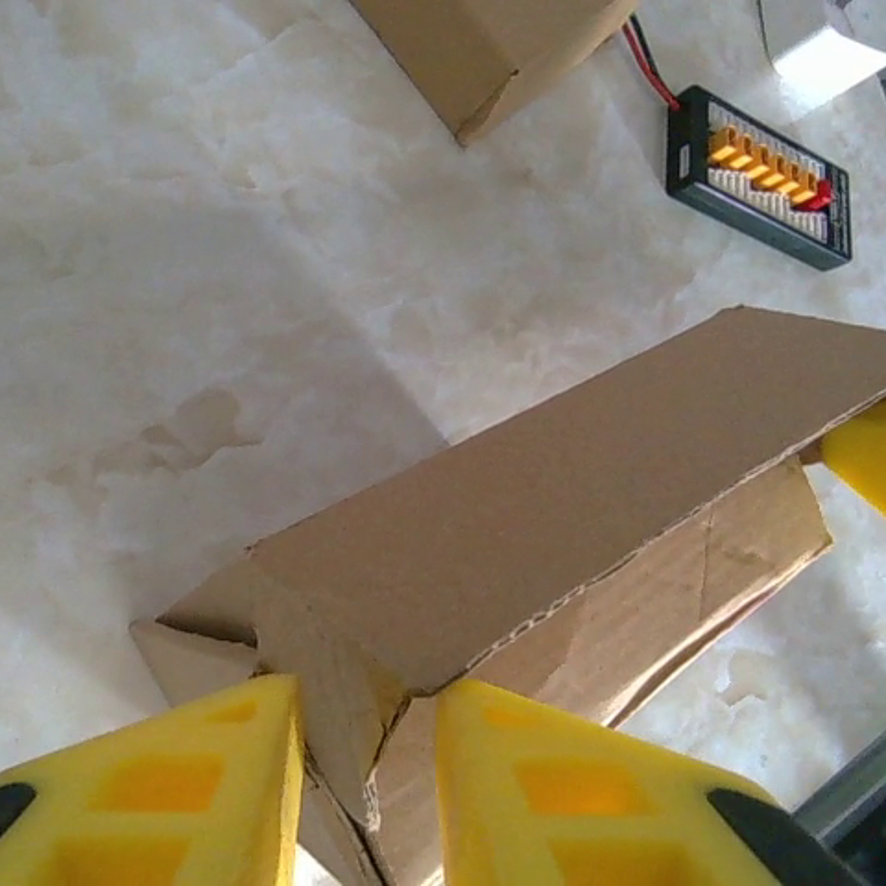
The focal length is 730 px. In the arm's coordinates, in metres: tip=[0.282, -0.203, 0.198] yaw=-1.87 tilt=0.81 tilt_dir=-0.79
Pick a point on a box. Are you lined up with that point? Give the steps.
Box: at (558, 558)
Where the gripper would land if it went straight down: (370, 714)
Gap right in the image ≈ 0.031 m
Gap up in the image ≈ 0.022 m
Image right, in the arm's axes = (cos(yaw), sin(yaw)) = (cos(-1.87), sin(-1.87)) = (-0.295, -0.956)
Image up, in the arm's axes = (-sin(yaw), cos(yaw)) = (0.956, -0.295)
Move = gap right * image right + gap up * image up = 0.031 * (-0.295, -0.956) + 0.022 * (0.956, -0.295) = (0.012, -0.036) m
Goal = tip + move = (0.282, -0.203) + (0.012, -0.036) = (0.294, -0.239) m
Length of the move = sqrt(0.012^2 + (-0.036)^2) = 0.038 m
Lined up (within 0.02 m)? 0.038 >= 0.02, so no
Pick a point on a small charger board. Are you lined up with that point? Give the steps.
Small charger board: at (735, 170)
Where the gripper would land if it went straight down: (370, 714)
Gap right in the image ≈ 0.316 m
Gap up in the image ≈ 0.274 m
Image right, in the arm's axes = (cos(yaw), sin(yaw)) = (cos(-1.87), sin(-1.87)) = (-0.295, -0.956)
Image up, in the arm's axes = (-sin(yaw), cos(yaw)) = (0.956, -0.295)
Move = gap right * image right + gap up * image up = 0.316 * (-0.295, -0.956) + 0.274 * (0.956, -0.295) = (0.169, -0.383) m
Goal = tip + move = (0.282, -0.203) + (0.169, -0.383) = (0.451, -0.586) m
Length of the move = sqrt(0.169^2 + (-0.383)^2) = 0.419 m
Lined up (within 0.02 m)? 0.419 >= 0.02, so no
